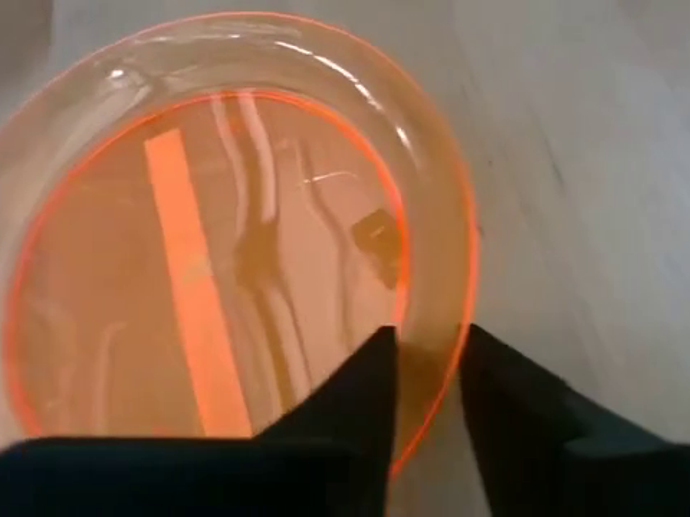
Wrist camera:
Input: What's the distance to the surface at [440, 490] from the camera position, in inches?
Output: 3.8 in.
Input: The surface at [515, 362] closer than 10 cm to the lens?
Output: Yes.
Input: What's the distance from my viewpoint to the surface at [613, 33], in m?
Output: 0.117 m.
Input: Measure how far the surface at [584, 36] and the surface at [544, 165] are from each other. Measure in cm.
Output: 4.0 cm.
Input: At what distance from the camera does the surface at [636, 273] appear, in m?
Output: 0.098 m.
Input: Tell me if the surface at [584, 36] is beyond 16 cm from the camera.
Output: No.
